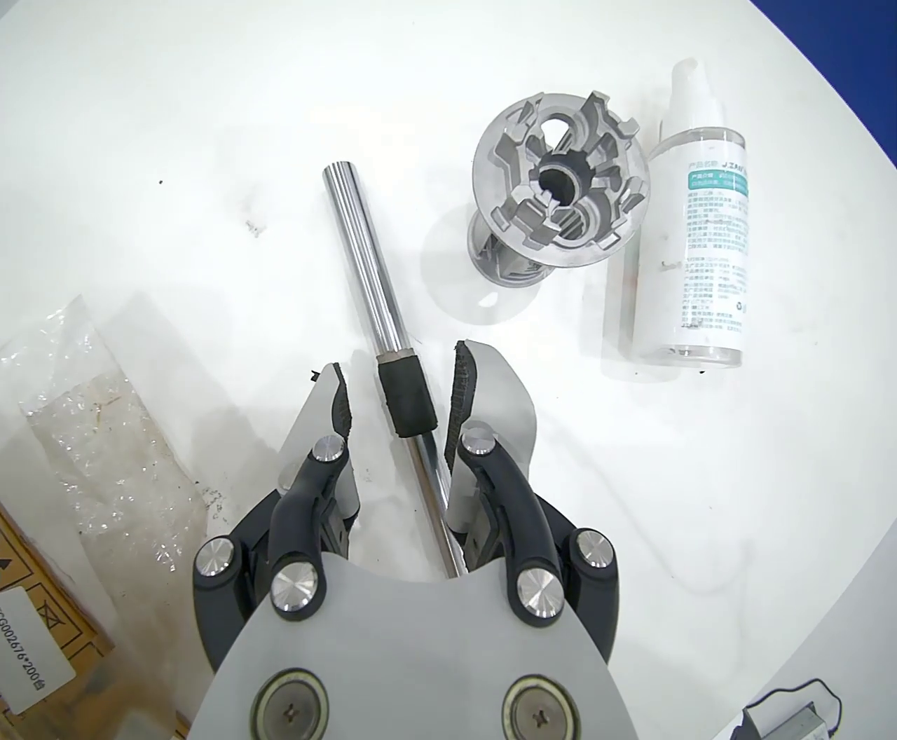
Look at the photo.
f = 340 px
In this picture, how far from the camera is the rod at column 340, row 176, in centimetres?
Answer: 15.0 cm
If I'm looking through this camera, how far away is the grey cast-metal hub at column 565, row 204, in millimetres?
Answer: 109 mm
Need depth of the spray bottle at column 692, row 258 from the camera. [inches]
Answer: 4.8 in
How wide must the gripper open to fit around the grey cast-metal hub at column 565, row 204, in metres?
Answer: 0.056 m
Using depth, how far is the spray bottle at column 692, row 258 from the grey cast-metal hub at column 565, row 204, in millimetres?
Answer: 59 mm
